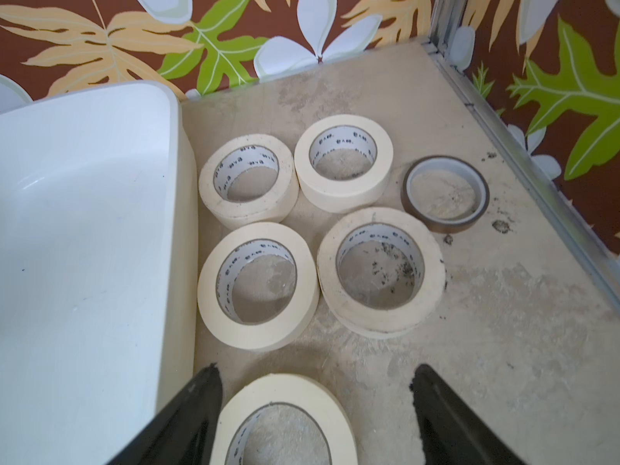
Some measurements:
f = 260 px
(1) I need to know whether the roll at (x=284, y=419) is less than 40 cm from the hand's fingertips.
Solution: yes
